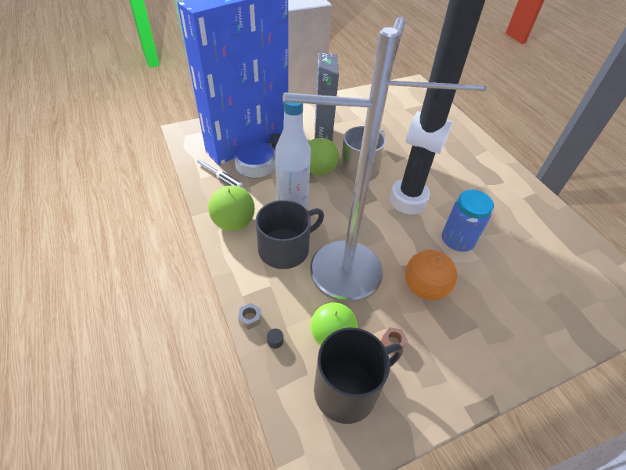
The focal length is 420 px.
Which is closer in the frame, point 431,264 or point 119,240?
point 431,264

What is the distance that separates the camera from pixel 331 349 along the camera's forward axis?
55.9 cm

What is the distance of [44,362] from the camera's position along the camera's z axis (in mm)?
1507

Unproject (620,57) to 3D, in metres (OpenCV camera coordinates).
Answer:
(1.147, -0.660, 1.550)

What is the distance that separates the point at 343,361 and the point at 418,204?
13.31 inches

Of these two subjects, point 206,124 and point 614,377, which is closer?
point 206,124

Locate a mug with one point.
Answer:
[285, 226]

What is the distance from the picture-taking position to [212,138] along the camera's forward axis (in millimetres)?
828

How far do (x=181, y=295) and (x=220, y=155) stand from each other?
3.305 feet

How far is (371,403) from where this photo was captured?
515 mm

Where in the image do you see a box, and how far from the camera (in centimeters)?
(237, 70), 75.9 centimeters

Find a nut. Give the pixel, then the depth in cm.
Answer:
(396, 334), 63.1 cm

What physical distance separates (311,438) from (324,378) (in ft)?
0.36

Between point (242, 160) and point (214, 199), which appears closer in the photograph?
point (214, 199)

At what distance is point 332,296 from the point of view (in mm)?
667

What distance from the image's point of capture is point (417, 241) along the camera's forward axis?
2.509 ft

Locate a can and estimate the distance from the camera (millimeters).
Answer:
(255, 159), 840 millimeters

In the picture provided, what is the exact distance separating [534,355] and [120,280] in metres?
1.60

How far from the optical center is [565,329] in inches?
26.00

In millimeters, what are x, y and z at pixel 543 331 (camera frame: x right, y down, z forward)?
(363, 152, 656)

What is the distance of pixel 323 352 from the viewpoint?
0.54m
